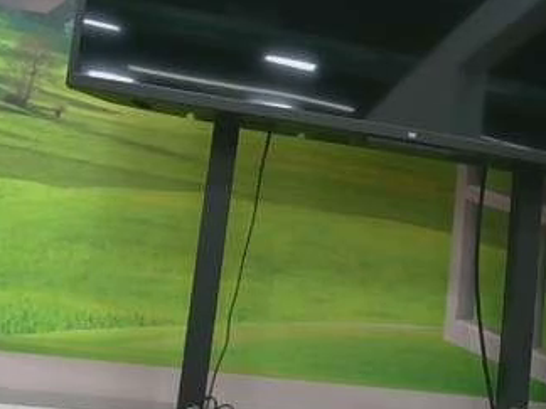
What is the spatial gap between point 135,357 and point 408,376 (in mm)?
473

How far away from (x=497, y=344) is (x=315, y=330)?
0.33 m

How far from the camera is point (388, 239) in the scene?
1.18 m

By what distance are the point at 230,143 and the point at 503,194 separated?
52.6 centimetres

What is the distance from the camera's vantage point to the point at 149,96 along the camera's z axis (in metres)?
0.93

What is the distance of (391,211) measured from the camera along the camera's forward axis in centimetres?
119.1

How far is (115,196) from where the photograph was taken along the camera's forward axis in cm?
116.3

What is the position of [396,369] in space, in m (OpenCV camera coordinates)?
(0.219, 0.292, 1.136)

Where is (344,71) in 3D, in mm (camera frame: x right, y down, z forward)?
(104, -189, 964)

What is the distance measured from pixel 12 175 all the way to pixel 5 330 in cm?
26.1

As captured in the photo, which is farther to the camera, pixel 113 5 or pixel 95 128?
pixel 95 128

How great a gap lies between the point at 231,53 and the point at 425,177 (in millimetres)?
452

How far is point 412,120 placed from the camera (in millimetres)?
963

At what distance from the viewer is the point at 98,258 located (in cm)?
114.1

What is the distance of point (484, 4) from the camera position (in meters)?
1.00

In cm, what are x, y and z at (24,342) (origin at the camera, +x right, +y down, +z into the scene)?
(-41.0, 23.0, 110.6)

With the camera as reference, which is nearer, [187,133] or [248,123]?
[248,123]

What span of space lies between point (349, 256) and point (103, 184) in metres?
0.44

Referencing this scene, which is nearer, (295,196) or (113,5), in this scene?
(113,5)

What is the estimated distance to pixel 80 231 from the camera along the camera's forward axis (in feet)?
3.76

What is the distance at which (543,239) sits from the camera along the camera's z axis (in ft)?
3.92
